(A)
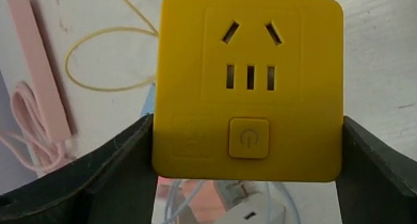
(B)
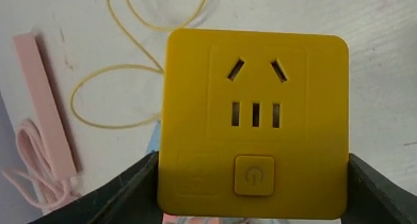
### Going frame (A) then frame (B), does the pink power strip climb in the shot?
no

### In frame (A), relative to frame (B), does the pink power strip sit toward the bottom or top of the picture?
top

